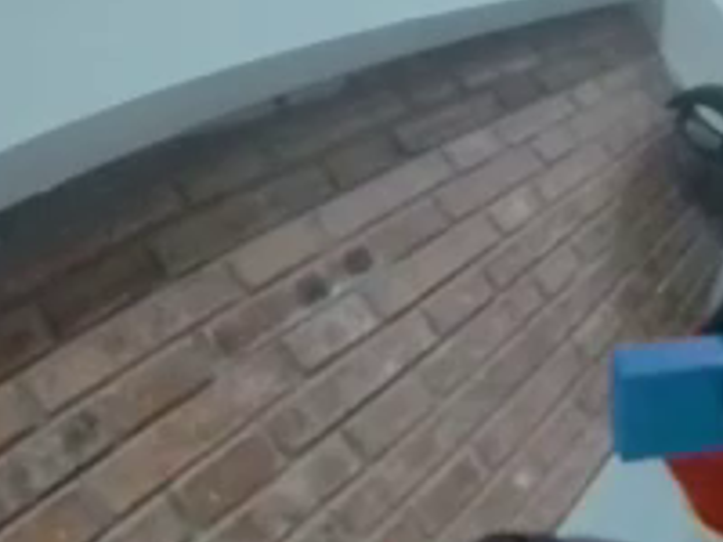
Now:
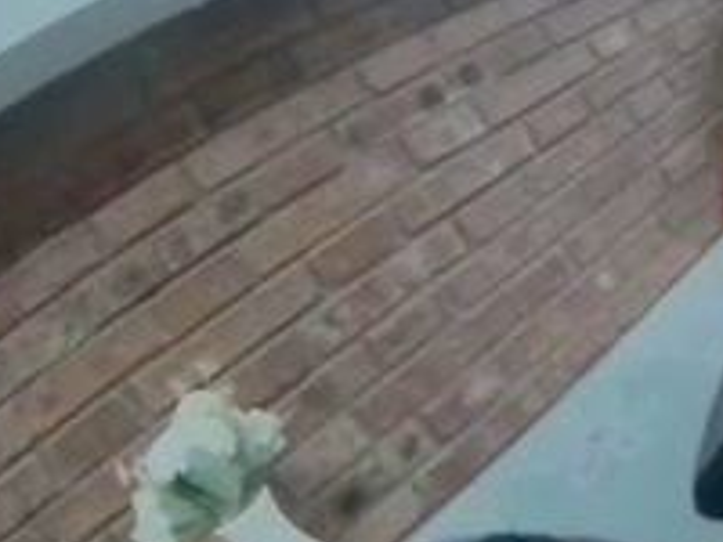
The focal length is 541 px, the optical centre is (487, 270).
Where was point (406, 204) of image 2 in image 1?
[287, 418]
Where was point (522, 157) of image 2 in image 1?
[421, 349]
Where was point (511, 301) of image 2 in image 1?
[418, 519]
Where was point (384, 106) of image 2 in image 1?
[260, 303]
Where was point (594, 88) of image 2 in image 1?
[497, 264]
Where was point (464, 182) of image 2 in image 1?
[356, 386]
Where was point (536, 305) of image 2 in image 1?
[448, 519]
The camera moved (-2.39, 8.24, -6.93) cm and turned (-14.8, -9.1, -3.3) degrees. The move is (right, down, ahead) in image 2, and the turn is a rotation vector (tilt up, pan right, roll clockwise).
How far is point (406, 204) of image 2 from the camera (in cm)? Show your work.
Same point in image 1: (287, 418)
Lens distortion: too large to triangulate
Depth ≈ 66.7 cm
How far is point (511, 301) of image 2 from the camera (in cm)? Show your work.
Same point in image 1: (418, 519)
Lens distortion: too large to triangulate
Depth ≈ 71.7 cm
